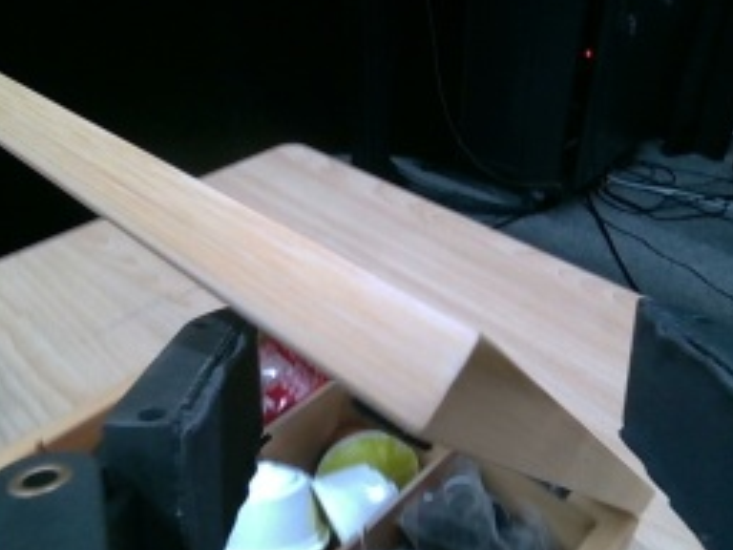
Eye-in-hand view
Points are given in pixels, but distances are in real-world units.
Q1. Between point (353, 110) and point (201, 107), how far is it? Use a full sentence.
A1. The actual distance between point (201, 107) and point (353, 110) is close to 0.44 meters.

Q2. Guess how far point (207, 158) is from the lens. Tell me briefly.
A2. The range from the camera to point (207, 158) is 1.44 meters.

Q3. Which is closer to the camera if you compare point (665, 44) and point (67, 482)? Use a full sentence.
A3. Between point (67, 482) and point (665, 44), the nearer to the camera turns out to be point (67, 482).

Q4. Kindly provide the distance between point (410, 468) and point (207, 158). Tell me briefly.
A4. The distance from point (410, 468) to point (207, 158) is 1.25 meters.

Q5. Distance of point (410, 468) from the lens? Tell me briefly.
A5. The distance from the camera to point (410, 468) is 0.31 meters.

